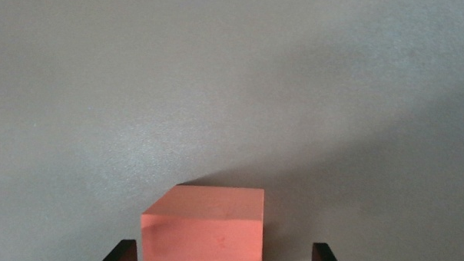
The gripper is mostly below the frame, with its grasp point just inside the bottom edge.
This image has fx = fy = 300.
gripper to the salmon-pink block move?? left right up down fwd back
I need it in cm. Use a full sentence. The fingertips need to go 1.0 centimeters to the left, 2.0 centimeters up and 1.4 centimeters back.
